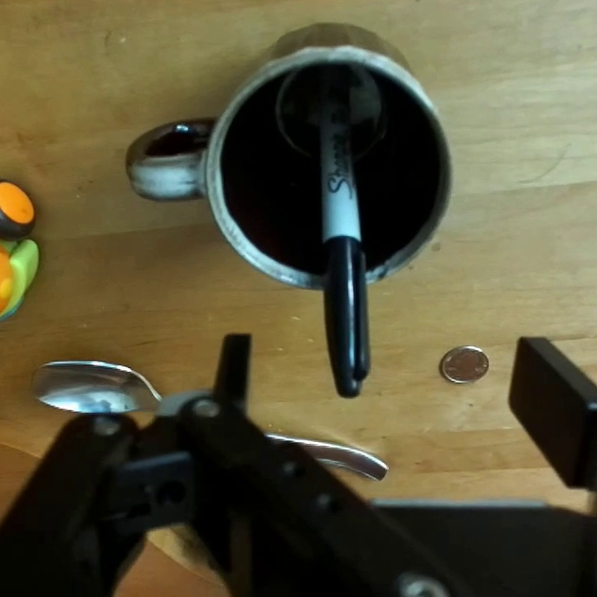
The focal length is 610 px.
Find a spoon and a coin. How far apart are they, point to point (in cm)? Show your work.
Spoon: at (91, 388), depth ≈ 33.0 cm
Coin: at (463, 364), depth ≈ 31.9 cm
Gap in the image plane ≈ 19.9 cm
Depth gap = 33.0 - 31.9 = 1.1 cm
Total distance = √(gap in the image plane² + depth gap²) = √(19.9² + 1.1²) = 19.9 cm
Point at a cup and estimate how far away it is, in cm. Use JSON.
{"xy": [440, 177], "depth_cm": 18.1}
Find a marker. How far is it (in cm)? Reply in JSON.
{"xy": [341, 194], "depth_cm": 20.0}
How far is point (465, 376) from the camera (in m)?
0.323
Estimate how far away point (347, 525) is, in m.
0.082
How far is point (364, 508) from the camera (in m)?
0.086
